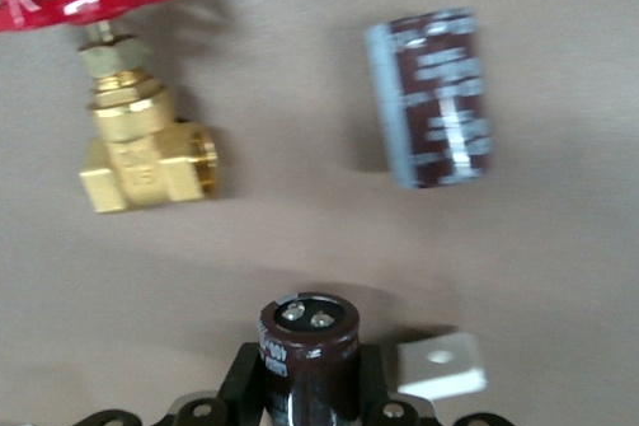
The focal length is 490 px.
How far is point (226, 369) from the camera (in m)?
0.19
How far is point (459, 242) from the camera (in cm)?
17.0
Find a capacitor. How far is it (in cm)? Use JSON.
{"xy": [426, 64], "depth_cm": 13.1}
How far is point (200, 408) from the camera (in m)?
0.12
